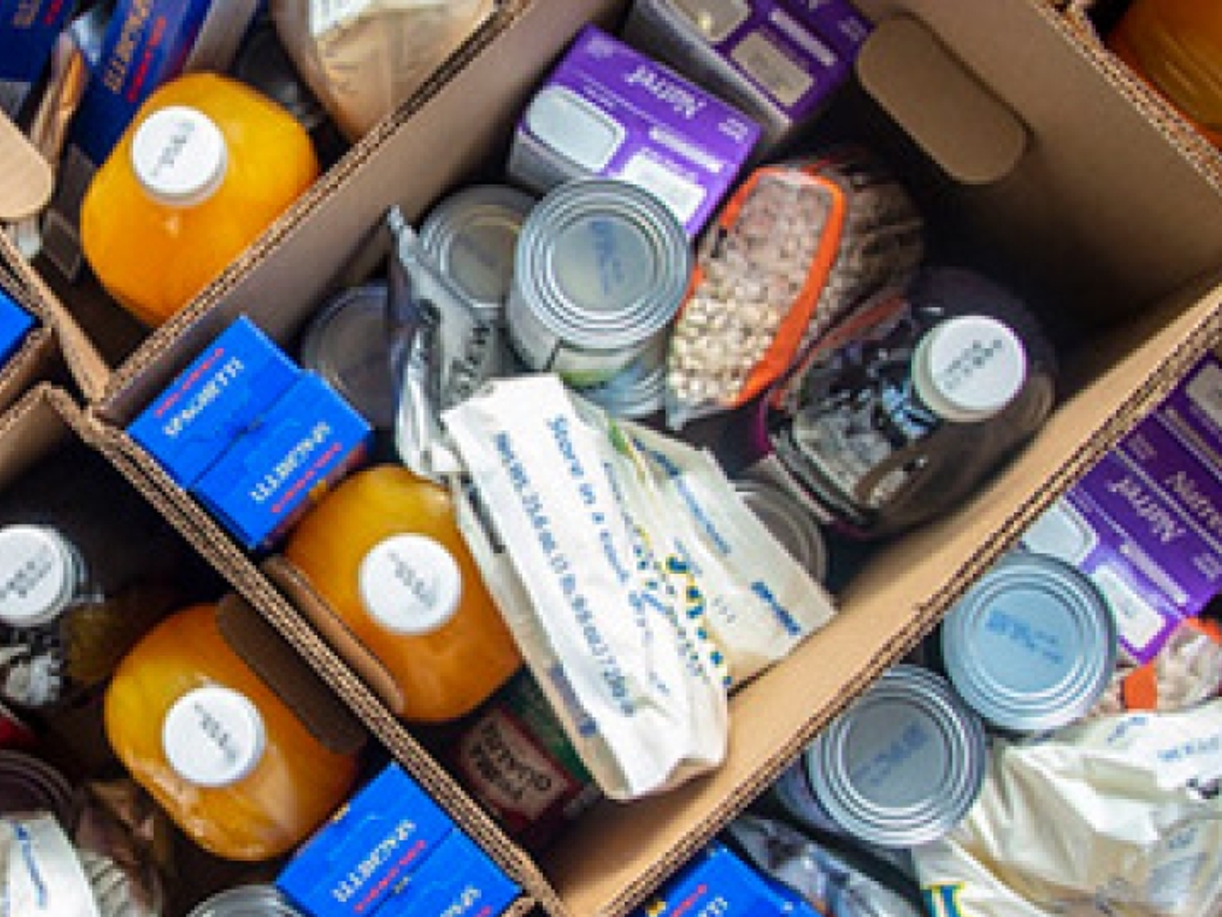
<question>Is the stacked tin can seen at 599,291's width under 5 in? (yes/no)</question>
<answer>yes</answer>
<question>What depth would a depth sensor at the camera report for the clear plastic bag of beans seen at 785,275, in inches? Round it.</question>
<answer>44 in</answer>
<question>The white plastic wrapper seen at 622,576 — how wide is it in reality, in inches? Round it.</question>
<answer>4 in</answer>
